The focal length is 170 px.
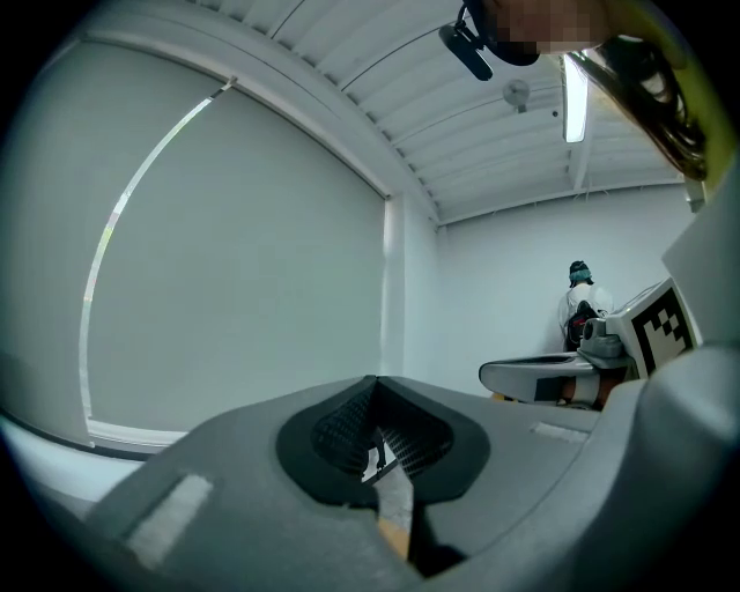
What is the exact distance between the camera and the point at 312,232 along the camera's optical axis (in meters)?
0.992

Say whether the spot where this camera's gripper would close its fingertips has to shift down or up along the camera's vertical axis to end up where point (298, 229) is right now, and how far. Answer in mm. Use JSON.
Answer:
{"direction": "up", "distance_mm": 421}

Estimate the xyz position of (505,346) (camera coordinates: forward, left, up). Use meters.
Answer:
(1.605, -1.483, -0.579)

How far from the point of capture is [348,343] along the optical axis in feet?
3.697

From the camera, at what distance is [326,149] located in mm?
1116

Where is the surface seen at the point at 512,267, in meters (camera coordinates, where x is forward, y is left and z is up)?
(1.703, -1.651, 0.306)

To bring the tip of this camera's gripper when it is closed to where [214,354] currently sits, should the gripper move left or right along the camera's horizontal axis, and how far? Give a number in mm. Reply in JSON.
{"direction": "left", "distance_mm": 647}

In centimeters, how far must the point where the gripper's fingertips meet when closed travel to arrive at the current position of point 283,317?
83.6

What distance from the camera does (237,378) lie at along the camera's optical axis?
60.5 cm

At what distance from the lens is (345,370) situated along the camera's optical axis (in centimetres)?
108.0

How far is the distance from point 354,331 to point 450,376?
1.453m

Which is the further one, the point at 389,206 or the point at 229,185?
the point at 389,206

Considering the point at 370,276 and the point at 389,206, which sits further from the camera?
the point at 389,206

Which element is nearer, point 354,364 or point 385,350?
point 354,364

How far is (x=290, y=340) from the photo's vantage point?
830 mm

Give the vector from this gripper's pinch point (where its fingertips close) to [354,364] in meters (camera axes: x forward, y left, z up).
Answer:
(1.037, 0.123, -0.435)

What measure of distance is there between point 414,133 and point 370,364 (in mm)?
2043

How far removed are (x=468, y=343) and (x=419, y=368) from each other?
0.795 metres

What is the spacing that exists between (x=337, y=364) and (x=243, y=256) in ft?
2.621

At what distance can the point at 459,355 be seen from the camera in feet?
6.126

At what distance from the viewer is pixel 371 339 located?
131.1 centimetres

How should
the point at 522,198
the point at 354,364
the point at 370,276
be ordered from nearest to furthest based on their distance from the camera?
the point at 354,364
the point at 370,276
the point at 522,198

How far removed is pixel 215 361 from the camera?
1.802ft

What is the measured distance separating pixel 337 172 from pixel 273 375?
4.673 feet

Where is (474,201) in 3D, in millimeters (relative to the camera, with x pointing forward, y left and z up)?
(1966, -1373, 1225)

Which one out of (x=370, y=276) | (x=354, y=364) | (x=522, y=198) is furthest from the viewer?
(x=522, y=198)

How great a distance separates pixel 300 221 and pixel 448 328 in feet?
6.315
